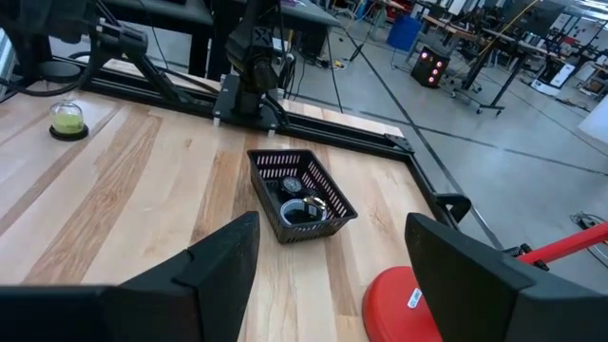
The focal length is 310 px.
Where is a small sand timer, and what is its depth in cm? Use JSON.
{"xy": [68, 129], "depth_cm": 43.9}
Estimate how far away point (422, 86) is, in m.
4.577
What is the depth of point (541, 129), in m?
4.625
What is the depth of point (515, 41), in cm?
414.0
